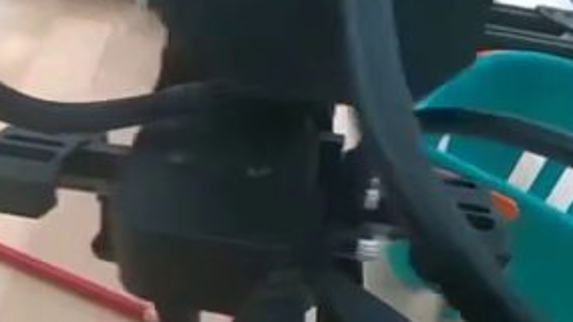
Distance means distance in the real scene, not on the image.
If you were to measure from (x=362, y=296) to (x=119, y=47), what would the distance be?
1.508ft

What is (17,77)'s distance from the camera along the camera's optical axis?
1.503 feet

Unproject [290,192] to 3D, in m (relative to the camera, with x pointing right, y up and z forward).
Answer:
(0.001, -0.008, 0.163)

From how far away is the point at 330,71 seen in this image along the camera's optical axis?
122mm

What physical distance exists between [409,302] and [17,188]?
0.226 meters

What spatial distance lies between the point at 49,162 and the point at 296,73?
0.415 feet

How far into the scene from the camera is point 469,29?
12.3 cm

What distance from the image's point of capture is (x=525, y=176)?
0.453 m

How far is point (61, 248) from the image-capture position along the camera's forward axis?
34.1 cm

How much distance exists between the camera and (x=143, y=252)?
159mm

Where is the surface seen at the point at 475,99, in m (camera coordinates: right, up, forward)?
(0.112, 0.036, 0.405)

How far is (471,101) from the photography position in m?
0.401

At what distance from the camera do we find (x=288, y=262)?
15.6 cm

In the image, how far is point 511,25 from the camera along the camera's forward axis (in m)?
0.666

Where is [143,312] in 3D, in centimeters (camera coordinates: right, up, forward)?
(-7.1, -7.5, 31.6)

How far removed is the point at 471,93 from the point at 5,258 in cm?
28.0

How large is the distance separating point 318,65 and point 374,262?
27.2 cm
